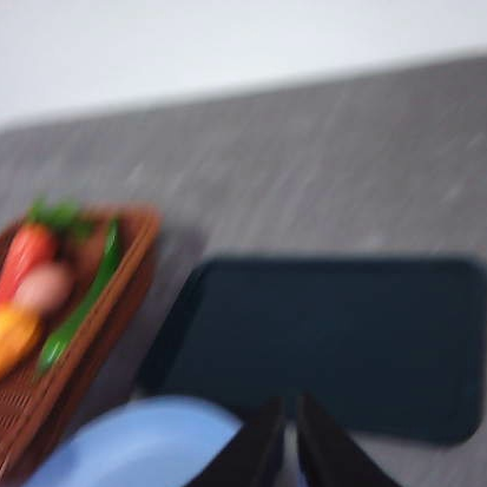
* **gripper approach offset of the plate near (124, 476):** 0.207 meters
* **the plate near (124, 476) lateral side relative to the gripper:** Left
